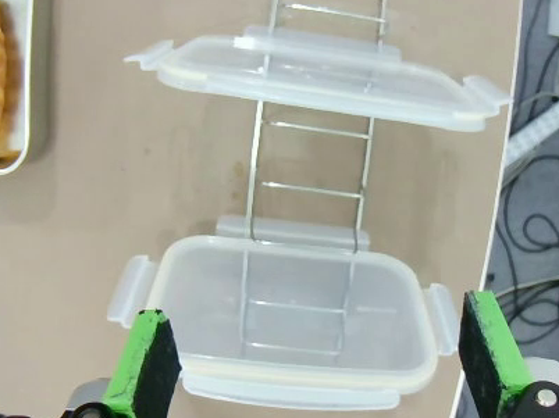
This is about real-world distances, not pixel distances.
The point at (373, 346) and the point at (428, 335) are 3.9 centimetres apart.
The distance between the camera and the point at (70, 56) comes out to 39.5 centimetres.
The depth of the point at (98, 145) is 41.1 centimetres.
From where the picture was taken, the point at (408, 149) is about 40.4 centimetres away.
Of the point at (506, 179) and the point at (373, 346), the more distant from the viewpoint is the point at (506, 179).
